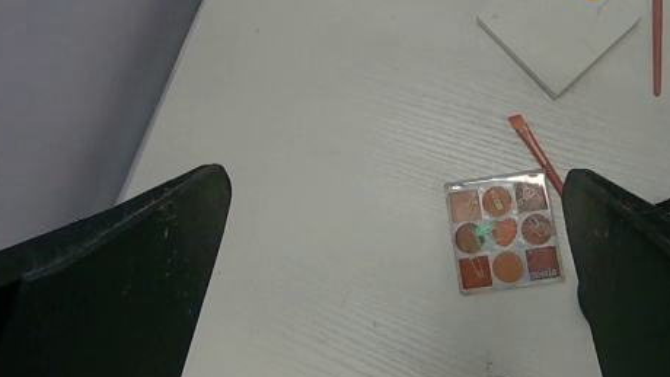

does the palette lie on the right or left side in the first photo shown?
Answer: Right
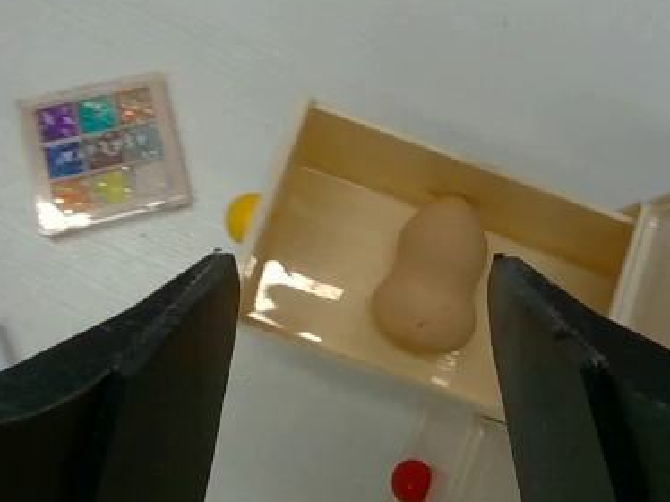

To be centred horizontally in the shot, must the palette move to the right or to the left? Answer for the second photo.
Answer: Right
